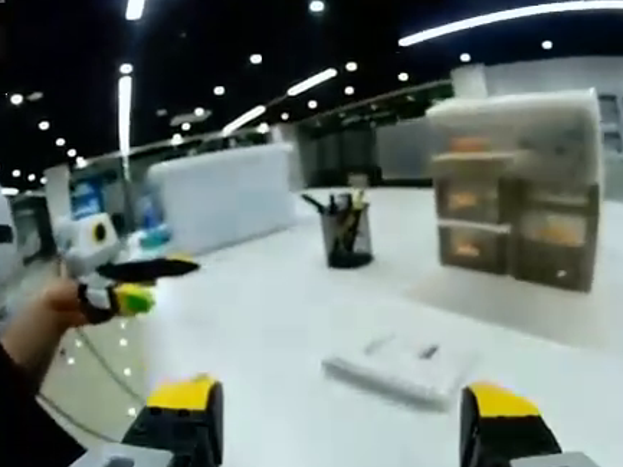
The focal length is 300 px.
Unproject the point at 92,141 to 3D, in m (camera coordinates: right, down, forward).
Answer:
(-4.216, -1.770, 4.546)

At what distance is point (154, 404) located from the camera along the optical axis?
0.08m

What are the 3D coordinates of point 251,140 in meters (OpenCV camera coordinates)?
(-1.221, -1.847, 5.795)

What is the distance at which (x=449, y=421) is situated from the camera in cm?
16.2

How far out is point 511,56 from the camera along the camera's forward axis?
12.023 feet

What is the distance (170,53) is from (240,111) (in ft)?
8.37

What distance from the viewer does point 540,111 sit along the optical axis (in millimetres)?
242

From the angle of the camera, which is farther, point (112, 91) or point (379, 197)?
point (112, 91)

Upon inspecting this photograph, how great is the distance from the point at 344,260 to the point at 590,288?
36.6 centimetres

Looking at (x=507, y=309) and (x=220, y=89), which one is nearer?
(x=507, y=309)

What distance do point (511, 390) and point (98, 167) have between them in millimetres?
6601

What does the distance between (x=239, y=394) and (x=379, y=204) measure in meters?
0.91

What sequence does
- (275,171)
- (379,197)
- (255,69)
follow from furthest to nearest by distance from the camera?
(255,69)
(379,197)
(275,171)

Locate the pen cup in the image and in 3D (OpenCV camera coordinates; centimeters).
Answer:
(347, 232), at (5.7, -0.2, 48.1)

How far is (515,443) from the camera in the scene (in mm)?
54

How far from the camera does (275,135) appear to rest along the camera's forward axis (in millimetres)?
5905

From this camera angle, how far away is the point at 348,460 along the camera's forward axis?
0.15m

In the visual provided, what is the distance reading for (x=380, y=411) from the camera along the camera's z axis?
19.0 centimetres
